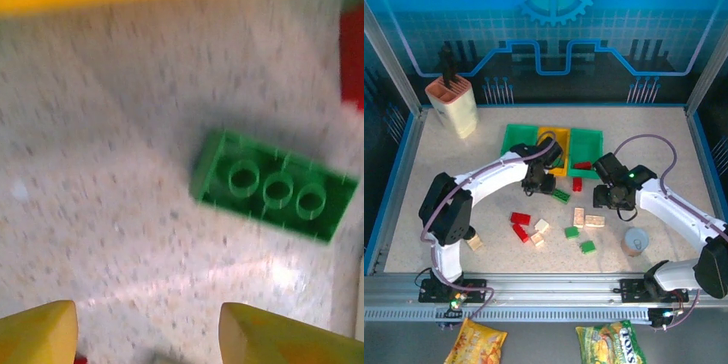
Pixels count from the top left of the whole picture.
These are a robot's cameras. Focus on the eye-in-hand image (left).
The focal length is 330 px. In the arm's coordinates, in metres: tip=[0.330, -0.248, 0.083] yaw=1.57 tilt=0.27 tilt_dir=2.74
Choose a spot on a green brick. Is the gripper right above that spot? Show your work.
Green brick: at (274, 185)
Where the gripper would land: (132, 235)
Offset right in the image: about 0.060 m
Offset up in the image: about 0.027 m
Image right, in the arm's axes = (cos(yaw), sin(yaw)) = (cos(1.57), sin(1.57)) = (0.001, 1.000)
Image up, in the arm's axes = (-sin(yaw), cos(yaw)) = (-1.000, 0.001)
Move = offset right * image right + offset up * image up = 0.060 * (0.001, 1.000) + 0.027 * (-1.000, 0.001) = (-0.027, 0.060) m
Target = tip + move = (0.330, -0.248) + (-0.027, 0.060) = (0.303, -0.188) m
Distance to move = sqrt((-0.027)^2 + 0.060^2) = 0.066 m
Lined up (within 0.02 m)? 0.066 >= 0.02, so no
